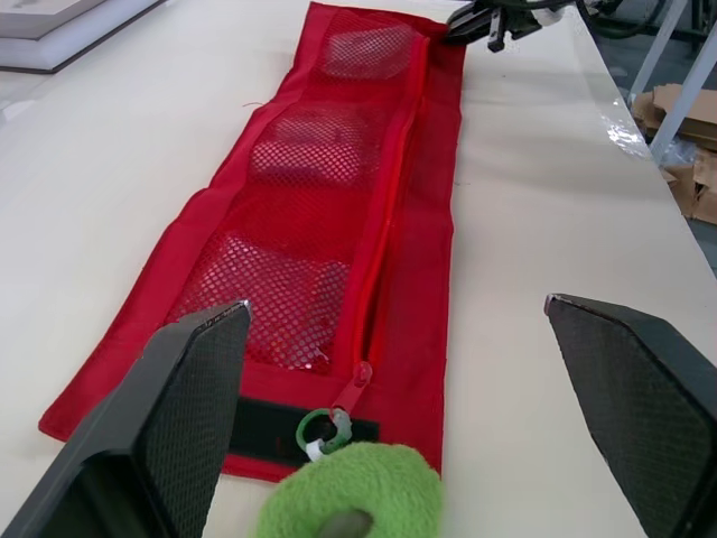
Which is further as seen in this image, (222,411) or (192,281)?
(192,281)

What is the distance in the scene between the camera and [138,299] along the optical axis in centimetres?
23.3

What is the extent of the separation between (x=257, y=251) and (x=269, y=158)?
91 millimetres

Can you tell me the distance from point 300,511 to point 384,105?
311mm

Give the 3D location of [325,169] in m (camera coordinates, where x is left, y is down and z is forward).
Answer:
(0.026, -0.072, 0.309)

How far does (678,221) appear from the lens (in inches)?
11.90

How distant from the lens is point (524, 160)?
0.348 metres

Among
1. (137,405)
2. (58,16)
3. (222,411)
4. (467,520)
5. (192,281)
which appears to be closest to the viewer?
(137,405)

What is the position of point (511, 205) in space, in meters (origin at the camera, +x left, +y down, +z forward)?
(-0.106, -0.047, 0.311)

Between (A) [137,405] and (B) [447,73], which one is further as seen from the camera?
(B) [447,73]

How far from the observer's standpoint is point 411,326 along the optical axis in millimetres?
233

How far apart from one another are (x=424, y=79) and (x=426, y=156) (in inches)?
3.95

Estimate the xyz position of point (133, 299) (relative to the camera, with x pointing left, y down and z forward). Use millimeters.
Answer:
(123, 15, 234)

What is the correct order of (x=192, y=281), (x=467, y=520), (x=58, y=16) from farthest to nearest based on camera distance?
(x=58, y=16)
(x=192, y=281)
(x=467, y=520)

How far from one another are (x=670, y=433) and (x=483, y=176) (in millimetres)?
291

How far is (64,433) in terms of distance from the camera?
187 millimetres

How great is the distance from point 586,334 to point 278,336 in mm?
162

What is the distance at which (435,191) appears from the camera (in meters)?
0.309

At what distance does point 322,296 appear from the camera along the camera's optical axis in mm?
239

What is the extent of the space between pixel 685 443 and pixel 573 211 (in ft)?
0.902

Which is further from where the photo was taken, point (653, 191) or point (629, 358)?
point (653, 191)

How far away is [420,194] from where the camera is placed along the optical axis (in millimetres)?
303

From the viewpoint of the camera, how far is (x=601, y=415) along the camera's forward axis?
0.269ft
